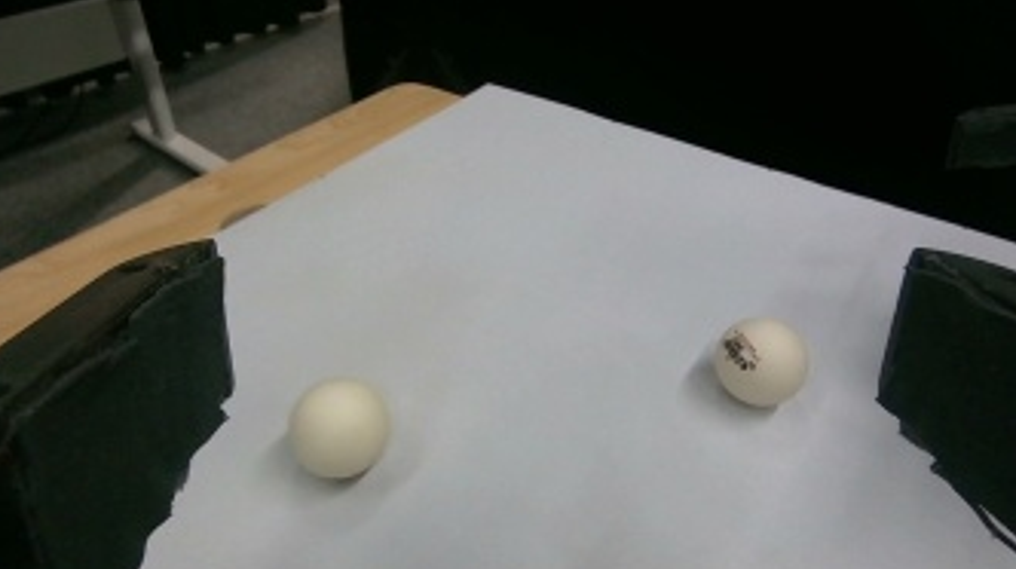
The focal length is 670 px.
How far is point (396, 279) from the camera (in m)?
0.372
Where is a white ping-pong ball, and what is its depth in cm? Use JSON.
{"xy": [760, 356], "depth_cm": 28.3}
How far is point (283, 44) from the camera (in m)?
2.333
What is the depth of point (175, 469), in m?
0.077
